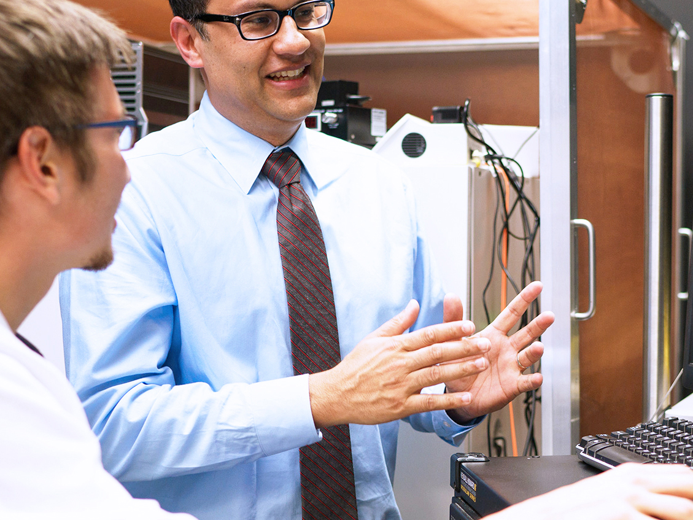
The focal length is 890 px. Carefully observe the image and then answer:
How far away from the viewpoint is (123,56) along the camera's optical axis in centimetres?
89

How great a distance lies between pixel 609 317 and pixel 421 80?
1.29 meters

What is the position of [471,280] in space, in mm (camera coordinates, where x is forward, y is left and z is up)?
(2207, -314, -51)

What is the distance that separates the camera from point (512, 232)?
2441 millimetres

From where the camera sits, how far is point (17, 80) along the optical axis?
734mm

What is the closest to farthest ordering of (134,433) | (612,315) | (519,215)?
(134,433) < (612,315) < (519,215)

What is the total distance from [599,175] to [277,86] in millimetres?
722

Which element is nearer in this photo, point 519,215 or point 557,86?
point 557,86

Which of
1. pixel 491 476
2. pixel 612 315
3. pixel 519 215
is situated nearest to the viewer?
pixel 491 476

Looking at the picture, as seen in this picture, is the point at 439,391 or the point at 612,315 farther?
the point at 612,315

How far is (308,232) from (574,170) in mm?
474

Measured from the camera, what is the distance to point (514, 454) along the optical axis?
2.36 metres

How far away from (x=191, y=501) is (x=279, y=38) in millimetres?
748

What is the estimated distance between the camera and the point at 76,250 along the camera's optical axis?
81cm

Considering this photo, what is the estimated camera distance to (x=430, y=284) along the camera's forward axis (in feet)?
5.30

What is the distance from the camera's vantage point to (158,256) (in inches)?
53.6

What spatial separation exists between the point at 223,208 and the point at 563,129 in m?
0.59

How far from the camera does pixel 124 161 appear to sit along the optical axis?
0.87m

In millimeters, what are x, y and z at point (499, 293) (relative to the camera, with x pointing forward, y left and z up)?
(2390, -415, -90)

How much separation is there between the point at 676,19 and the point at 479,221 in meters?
1.52

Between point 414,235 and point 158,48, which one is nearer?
point 414,235

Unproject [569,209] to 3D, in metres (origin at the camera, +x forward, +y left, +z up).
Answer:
(1.50, -0.38, 0.09)

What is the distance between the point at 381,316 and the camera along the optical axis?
4.91 feet
